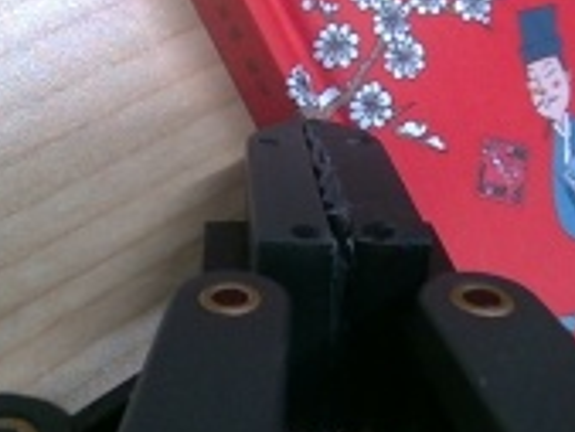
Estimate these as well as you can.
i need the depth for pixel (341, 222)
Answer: 8.0 centimetres
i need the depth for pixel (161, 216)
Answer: 10.0 centimetres
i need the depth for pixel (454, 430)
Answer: 6.9 centimetres
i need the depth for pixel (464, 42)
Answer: 10.7 centimetres
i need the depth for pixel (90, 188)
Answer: 9.4 centimetres
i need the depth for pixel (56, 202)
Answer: 9.2 centimetres
